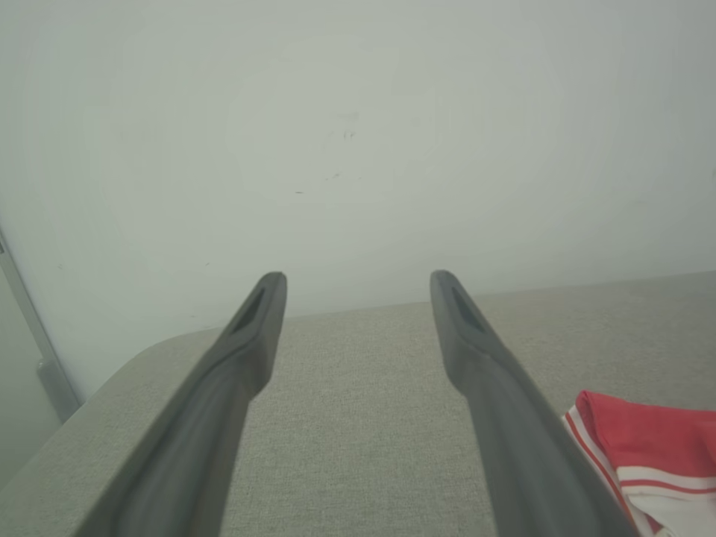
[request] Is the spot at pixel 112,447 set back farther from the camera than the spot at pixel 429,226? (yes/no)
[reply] No
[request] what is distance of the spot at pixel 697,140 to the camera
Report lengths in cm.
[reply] 63 centimetres
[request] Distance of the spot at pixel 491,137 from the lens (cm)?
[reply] 64 centimetres
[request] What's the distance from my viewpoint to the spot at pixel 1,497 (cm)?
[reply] 33 centimetres
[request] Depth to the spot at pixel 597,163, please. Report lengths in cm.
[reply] 65 centimetres
